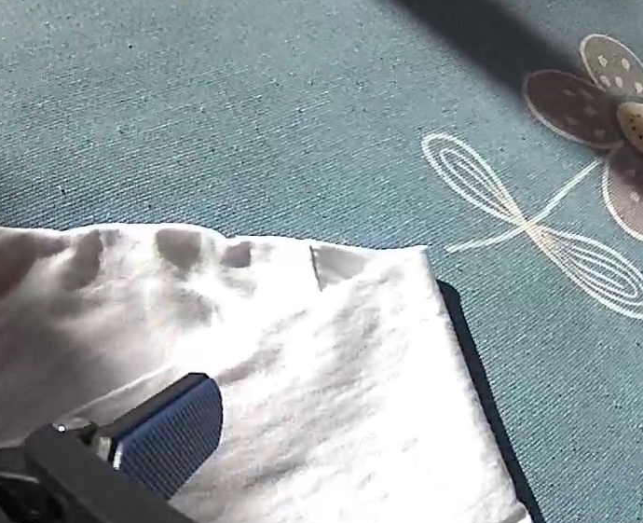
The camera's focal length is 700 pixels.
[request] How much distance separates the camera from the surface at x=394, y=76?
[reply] About 31.6cm
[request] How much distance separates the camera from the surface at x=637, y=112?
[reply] About 36.6cm
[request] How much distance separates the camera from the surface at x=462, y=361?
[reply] About 24.8cm
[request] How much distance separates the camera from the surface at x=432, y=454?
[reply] About 22.6cm
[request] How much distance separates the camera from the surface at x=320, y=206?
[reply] About 27.0cm
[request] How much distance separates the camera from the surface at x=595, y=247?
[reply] About 30.2cm
